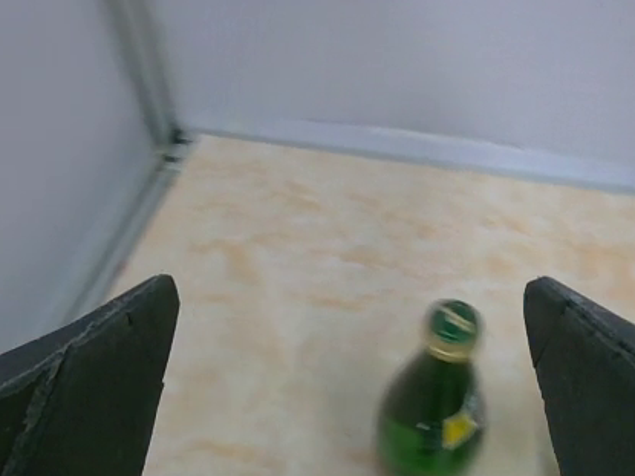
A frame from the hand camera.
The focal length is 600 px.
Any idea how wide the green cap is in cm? The width of the green cap is 2.5 centimetres.
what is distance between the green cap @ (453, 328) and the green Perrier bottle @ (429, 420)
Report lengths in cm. As the crow flies, the green cap @ (453, 328) to the green Perrier bottle @ (429, 420) is 6.7 centimetres.
